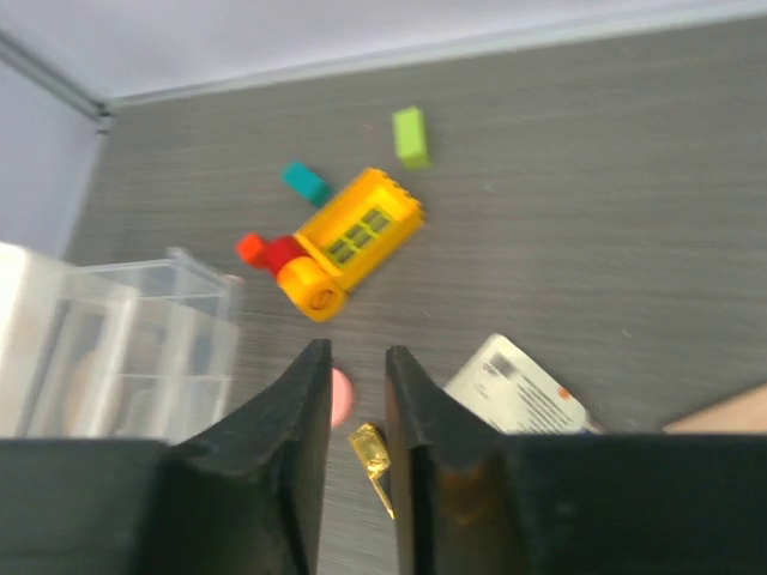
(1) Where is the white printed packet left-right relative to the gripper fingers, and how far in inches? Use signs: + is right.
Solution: 4.2
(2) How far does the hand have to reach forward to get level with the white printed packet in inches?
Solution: 4.7
